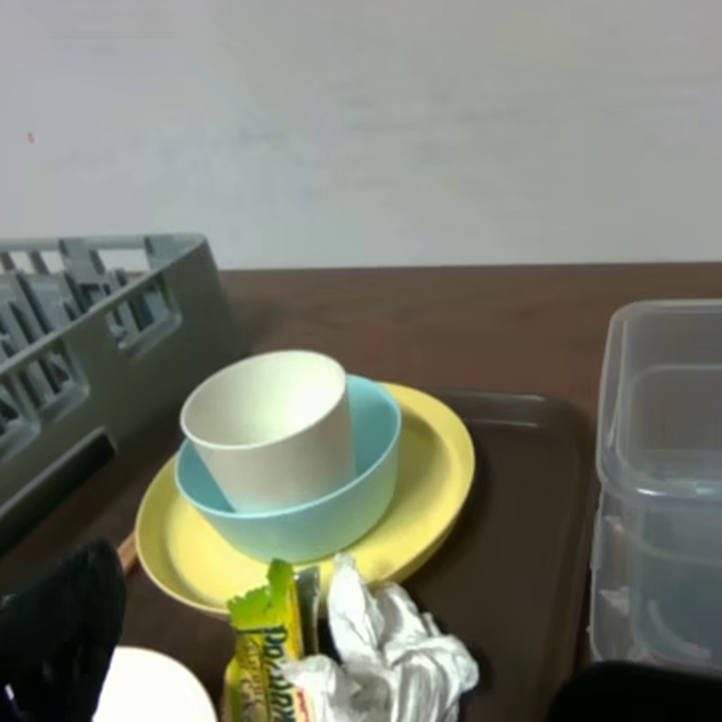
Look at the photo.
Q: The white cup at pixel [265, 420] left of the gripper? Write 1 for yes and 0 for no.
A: 1
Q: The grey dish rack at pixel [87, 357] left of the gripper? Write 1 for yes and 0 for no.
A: 1
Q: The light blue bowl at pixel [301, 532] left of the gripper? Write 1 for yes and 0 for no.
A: 1
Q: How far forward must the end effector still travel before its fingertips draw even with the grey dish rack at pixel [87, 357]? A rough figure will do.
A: 29 centimeters
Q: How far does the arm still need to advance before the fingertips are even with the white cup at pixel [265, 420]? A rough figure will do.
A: 21 centimeters
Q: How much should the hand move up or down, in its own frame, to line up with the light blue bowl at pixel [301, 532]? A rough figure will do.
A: down by 13 centimeters
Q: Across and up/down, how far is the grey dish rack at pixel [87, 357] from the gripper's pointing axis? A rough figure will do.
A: left by 22 centimeters, down by 9 centimeters
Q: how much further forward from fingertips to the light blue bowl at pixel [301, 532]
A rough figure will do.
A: 17 centimeters
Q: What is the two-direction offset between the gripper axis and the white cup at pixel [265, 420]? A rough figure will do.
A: left by 9 centimeters, down by 9 centimeters
